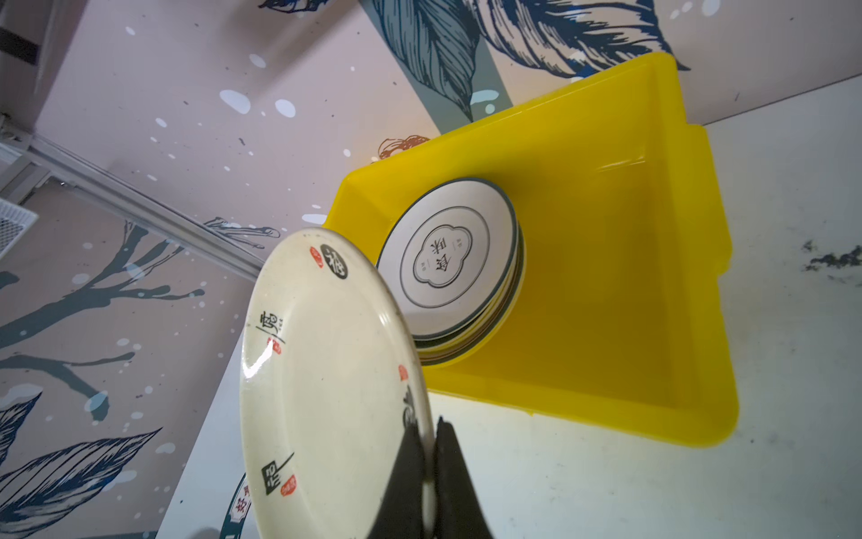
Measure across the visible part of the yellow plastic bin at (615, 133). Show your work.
Real size ~ 25.4 cm
Edges: (490, 116), (614, 428)
Size in the image = sqrt((614 - 490)**2 + (428 - 116)**2) = 336 px
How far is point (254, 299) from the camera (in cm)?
17.8
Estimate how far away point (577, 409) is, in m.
0.153
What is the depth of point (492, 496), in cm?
23.9
